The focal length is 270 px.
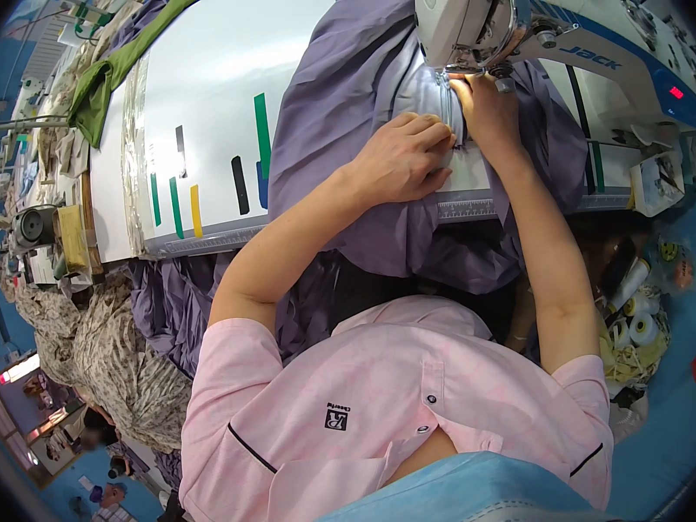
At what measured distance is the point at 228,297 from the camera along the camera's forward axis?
0.297m

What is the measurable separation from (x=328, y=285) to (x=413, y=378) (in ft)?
1.166

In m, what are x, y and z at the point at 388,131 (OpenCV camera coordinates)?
(0.045, -0.142, 0.269)

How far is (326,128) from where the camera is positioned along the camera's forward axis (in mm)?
305

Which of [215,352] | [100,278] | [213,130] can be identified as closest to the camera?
[215,352]

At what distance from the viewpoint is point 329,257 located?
1.898 feet

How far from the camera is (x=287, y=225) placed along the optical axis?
30.2cm

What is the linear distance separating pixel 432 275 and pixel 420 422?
0.368 m

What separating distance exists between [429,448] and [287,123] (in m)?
0.391

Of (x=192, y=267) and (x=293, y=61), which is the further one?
(x=192, y=267)

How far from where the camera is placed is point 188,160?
36.8 centimetres

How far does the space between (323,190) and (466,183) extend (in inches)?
7.00

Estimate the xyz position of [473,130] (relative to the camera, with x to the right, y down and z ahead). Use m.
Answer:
(0.143, -0.147, 0.257)

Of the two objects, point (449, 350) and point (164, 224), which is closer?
point (449, 350)

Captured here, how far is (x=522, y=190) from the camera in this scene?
243 millimetres

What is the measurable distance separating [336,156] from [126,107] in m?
0.514

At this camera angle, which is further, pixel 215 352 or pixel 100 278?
pixel 100 278

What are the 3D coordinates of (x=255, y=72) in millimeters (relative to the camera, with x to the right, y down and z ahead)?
(-137, -278, 311)

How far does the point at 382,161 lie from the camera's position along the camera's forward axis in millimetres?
278

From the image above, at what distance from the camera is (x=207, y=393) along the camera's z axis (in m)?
0.202

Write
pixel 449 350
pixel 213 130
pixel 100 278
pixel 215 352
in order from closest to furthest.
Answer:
pixel 215 352 < pixel 449 350 < pixel 213 130 < pixel 100 278

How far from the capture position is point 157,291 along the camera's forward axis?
1.974 feet

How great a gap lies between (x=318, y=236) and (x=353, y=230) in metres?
0.056
